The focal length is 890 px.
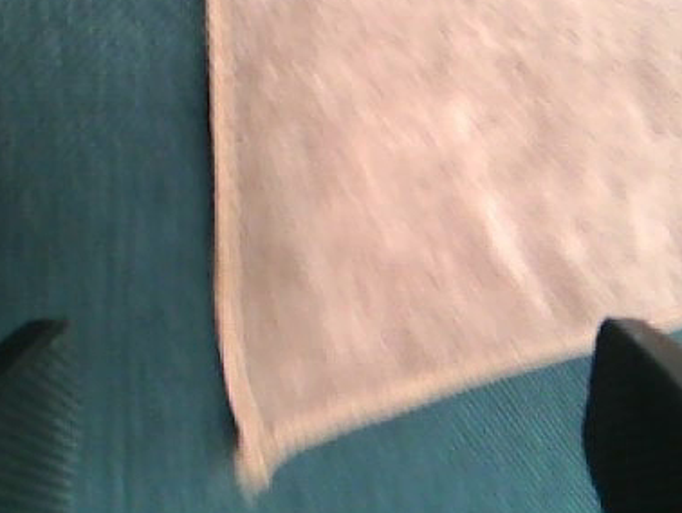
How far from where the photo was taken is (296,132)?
7.30 inches

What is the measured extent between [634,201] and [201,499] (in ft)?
0.518

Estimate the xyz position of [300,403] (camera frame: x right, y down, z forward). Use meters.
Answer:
(-0.009, 0.031, 0.194)

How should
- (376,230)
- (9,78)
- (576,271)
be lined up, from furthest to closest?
(576,271) → (376,230) → (9,78)

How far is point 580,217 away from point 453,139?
0.184ft

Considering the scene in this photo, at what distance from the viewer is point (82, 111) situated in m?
0.155

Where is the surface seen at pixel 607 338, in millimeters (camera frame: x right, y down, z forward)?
(34, 10, 117)

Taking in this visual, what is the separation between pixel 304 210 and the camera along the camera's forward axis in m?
0.189

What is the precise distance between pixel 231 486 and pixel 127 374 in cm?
3.5

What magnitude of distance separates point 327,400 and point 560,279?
8.5 centimetres

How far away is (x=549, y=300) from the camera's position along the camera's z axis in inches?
9.70

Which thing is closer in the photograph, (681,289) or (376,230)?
(376,230)

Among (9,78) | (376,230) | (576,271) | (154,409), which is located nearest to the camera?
(9,78)

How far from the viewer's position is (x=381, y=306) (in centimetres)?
20.7

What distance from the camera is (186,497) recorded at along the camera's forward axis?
0.585 feet

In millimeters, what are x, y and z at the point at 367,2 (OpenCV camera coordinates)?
(6, -57, 194)

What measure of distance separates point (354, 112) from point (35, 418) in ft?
0.360

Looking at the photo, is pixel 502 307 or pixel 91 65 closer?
pixel 91 65

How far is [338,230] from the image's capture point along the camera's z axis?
196mm

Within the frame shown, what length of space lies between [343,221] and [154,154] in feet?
0.160

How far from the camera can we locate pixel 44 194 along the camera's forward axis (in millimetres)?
153

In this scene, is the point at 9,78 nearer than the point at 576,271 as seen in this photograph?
Yes

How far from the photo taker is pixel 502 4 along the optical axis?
0.223 m
